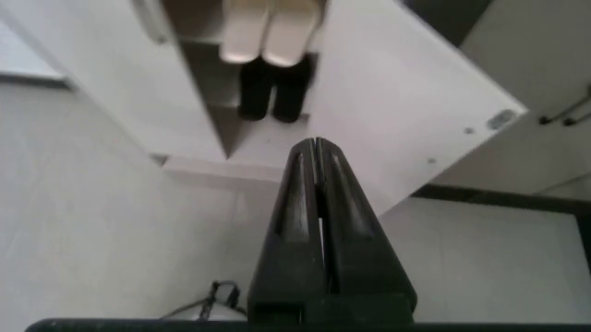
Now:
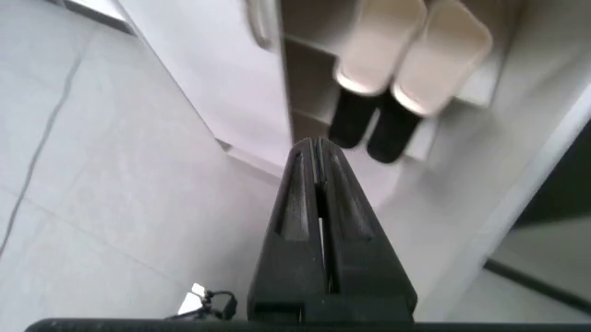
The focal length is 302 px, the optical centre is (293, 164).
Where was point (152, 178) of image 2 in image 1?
[95, 210]
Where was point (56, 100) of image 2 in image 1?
out of view
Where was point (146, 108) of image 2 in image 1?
[72, 148]
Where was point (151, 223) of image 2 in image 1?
[105, 252]
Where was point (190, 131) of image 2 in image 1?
[123, 157]
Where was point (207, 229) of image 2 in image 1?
[162, 239]
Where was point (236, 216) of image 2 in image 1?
[187, 219]
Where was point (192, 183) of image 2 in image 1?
[137, 203]
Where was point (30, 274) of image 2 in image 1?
out of view
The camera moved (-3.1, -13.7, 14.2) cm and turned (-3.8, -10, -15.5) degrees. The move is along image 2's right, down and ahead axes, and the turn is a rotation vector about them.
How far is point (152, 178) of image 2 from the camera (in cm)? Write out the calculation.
Match in image 1: (95, 210)
Lens distortion: small
Without the rotation = (95, 210) rotated by (3.8, 10, 15.5) degrees = (161, 144)
Shift in y = 144 - 178 = -34 px
Pixels from centre = 144 - 164 = -20 px
Depth = (focal length * move down - pixels from centre * move ahead) / shift = (302 * (-13.7) - (-20) * 14.2) / (-34) = (-4137.4 - (-284)) / (-34) = -3853.4 / (-34) = 113.3 cm
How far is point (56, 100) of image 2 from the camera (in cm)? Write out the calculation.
Match in image 1: out of view, so can't triangulate
Depth ≈ 130.6 cm
